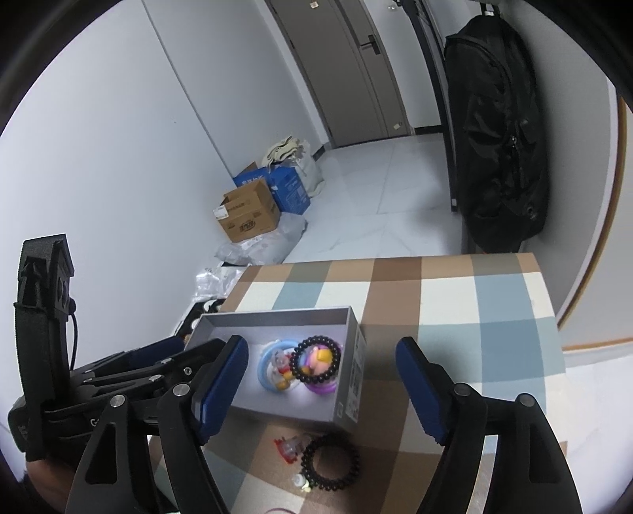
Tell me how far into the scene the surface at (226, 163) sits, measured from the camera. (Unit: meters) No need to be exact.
Around 1.22 meters
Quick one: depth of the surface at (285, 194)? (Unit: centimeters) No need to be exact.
Around 127 centimeters
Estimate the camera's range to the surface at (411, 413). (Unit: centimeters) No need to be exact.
Around 17 centimeters
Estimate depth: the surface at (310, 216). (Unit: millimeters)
Around 1392 millimeters
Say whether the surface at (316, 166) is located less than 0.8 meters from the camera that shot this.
No
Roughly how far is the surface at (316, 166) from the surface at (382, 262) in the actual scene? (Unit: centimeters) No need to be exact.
Around 145 centimeters
